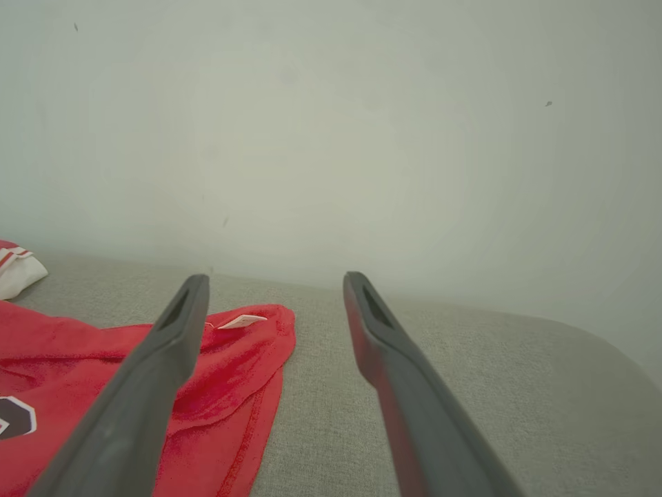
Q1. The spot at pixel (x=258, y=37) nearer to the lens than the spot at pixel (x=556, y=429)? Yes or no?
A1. no

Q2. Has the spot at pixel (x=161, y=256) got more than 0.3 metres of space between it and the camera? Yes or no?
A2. yes

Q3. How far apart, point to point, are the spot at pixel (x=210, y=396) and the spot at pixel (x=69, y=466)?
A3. 0.209 metres

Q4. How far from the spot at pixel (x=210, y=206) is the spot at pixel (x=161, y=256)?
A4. 0.130 metres

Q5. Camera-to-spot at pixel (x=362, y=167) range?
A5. 0.443 metres

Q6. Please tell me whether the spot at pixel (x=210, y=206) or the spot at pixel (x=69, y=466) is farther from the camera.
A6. the spot at pixel (x=210, y=206)

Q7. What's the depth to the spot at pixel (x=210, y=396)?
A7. 0.236 metres

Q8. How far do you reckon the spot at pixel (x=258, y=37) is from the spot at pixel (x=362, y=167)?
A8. 0.189 metres

